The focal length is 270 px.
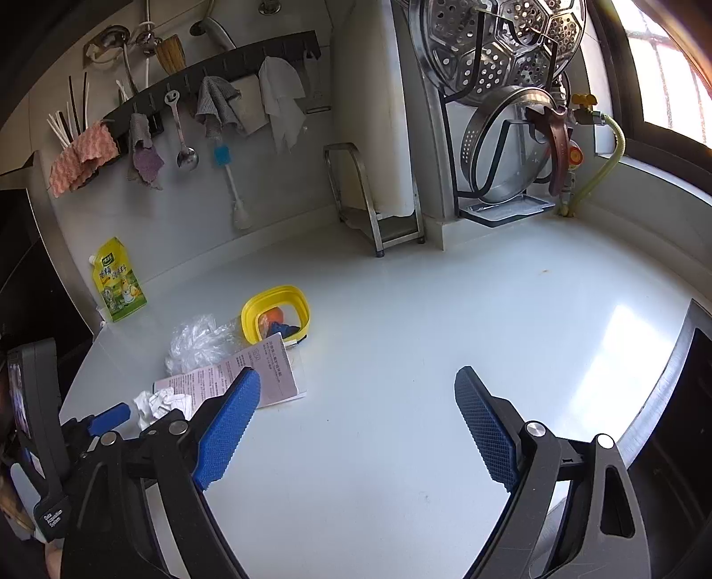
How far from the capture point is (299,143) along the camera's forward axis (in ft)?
1.528

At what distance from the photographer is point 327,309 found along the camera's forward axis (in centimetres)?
32.3

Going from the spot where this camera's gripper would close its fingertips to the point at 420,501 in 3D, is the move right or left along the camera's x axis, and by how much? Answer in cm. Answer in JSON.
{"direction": "right", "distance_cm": 3.8}

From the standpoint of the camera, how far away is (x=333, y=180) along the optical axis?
515 millimetres

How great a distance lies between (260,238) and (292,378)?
1.372ft

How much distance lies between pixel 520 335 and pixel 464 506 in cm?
16.3

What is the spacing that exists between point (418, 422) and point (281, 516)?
0.121m

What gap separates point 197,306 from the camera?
0.411 m

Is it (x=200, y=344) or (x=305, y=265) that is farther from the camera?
(x=305, y=265)

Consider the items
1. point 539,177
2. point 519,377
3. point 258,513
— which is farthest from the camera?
point 539,177

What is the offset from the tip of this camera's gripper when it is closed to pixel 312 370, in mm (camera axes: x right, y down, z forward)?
(-43, 26, 118)

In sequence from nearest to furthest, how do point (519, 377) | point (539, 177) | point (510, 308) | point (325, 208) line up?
1. point (519, 377)
2. point (510, 308)
3. point (539, 177)
4. point (325, 208)

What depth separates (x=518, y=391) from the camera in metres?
0.179

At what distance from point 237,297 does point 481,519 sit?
41.1 centimetres

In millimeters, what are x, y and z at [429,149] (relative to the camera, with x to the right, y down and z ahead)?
(95, -204, 314)

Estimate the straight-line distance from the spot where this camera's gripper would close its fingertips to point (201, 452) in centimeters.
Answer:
8.2

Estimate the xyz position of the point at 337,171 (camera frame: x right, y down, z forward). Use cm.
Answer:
(-3.8, -24.6, 46.6)

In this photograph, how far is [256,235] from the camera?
54.0 centimetres

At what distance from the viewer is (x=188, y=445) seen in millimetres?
63

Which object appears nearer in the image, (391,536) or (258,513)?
(391,536)

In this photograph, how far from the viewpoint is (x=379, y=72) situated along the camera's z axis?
0.231 m

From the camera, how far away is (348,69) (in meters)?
0.308

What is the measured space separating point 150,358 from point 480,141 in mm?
521

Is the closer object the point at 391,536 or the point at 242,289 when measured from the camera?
the point at 391,536

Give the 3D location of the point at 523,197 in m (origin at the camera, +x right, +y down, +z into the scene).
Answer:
(0.268, -0.172, 0.358)

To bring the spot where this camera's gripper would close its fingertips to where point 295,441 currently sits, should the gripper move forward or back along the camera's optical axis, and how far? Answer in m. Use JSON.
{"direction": "forward", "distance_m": 0.060}

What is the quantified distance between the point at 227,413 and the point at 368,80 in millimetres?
368
